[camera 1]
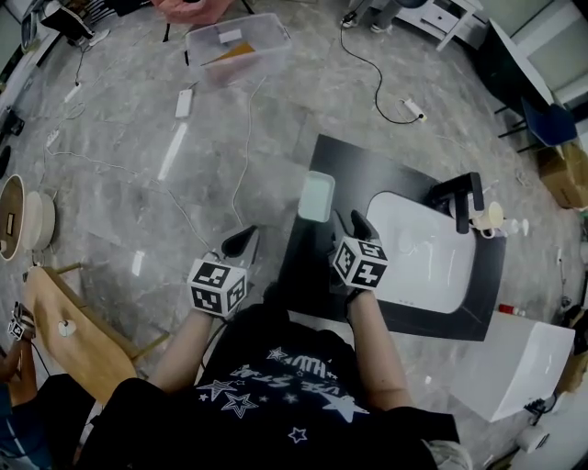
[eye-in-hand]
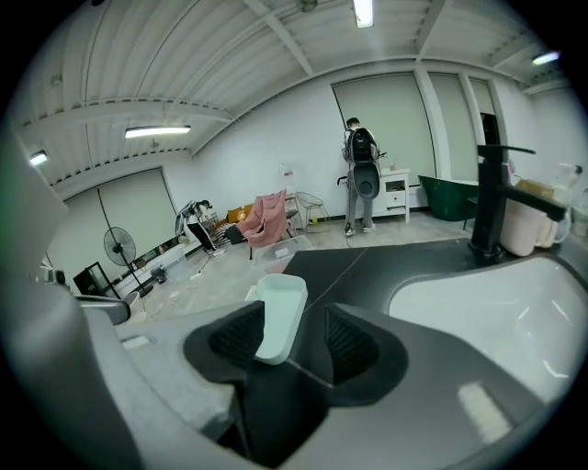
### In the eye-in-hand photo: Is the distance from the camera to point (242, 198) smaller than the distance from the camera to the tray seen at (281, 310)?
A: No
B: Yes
A

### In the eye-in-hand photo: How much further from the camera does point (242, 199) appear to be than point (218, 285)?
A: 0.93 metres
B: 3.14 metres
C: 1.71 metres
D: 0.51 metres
C

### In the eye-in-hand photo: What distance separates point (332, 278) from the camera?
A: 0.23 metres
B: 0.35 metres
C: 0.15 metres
A

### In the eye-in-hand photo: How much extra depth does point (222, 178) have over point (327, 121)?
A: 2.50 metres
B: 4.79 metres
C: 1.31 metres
C

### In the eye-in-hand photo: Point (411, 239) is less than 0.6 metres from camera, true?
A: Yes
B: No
B

